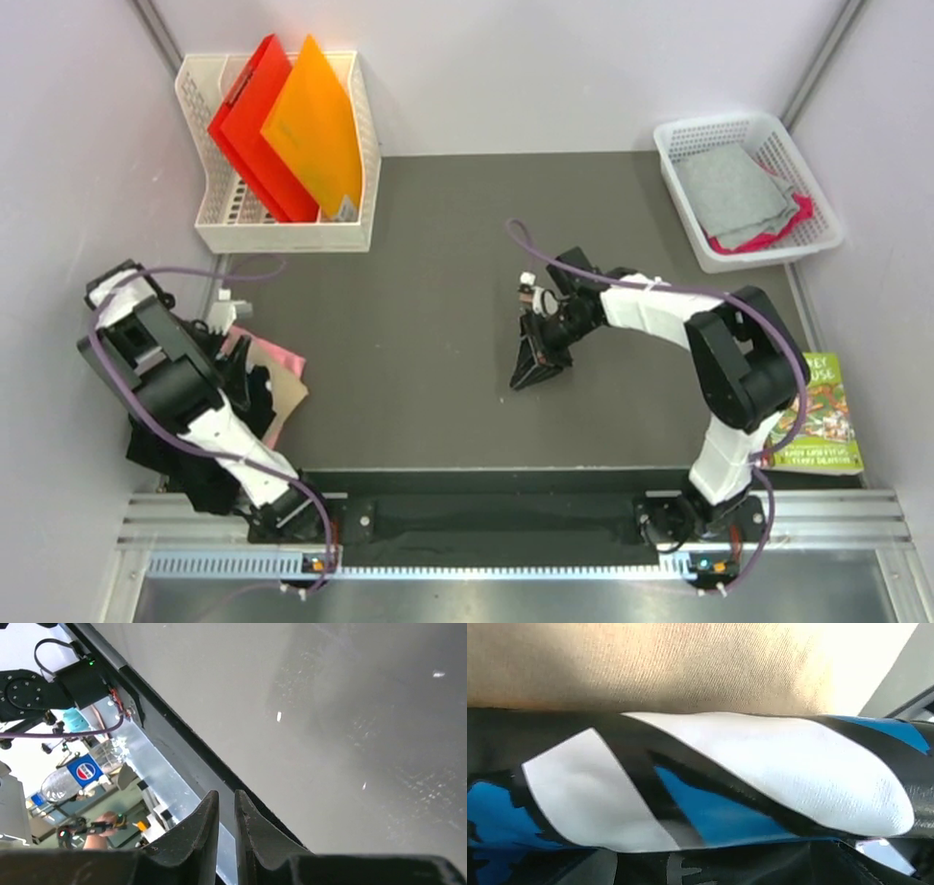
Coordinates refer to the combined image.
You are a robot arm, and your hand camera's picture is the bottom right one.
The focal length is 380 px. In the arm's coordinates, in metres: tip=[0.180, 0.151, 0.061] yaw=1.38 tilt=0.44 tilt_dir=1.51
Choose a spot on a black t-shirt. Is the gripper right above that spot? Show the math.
Black t-shirt: pixel (712, 783)
Where the gripper would land: (663, 760)
Gap right in the picture ≈ -0.012 m (measured parallel to the ground, though from here the point appears right of the landing spot)
Gap up in the picture ≈ 0.064 m (measured parallel to the ground, though from here the point appears below the landing spot)
Picture right, in the arm's axes = (cos(yaw), sin(yaw)) = (cos(1.38), sin(1.38)) = (0.190, 0.982)
Picture up, in the arm's axes = (-sin(yaw), cos(yaw)) = (-0.982, 0.190)
Move = gap right × picture right + gap up × picture up = -0.012 × (0.190, 0.982) + 0.064 × (-0.982, 0.190) = (-0.065, 0.000) m
Goal = tip + move = (0.180, 0.151) + (-0.065, 0.000) = (0.115, 0.151) m
Length of the move = √((-0.065)² + 0.000²) = 0.065 m
Lined up (within 0.02 m)? 0.065 ≥ 0.02, so no
